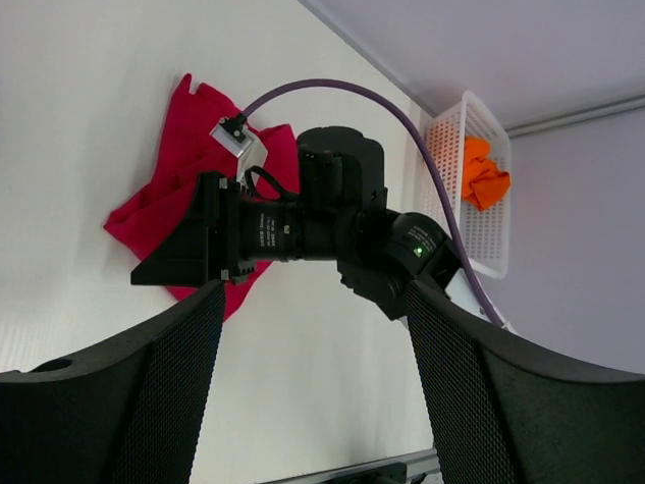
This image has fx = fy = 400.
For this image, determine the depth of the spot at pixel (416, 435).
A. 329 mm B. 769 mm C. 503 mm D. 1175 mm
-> B
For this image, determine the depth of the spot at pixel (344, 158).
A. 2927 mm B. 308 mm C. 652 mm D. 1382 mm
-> B
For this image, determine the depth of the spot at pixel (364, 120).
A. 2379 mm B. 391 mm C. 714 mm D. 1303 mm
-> C
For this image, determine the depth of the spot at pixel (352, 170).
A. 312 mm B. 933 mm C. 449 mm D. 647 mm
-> A
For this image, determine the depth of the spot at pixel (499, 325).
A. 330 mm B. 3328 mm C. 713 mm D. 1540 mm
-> A
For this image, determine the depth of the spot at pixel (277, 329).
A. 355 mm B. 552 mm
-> B
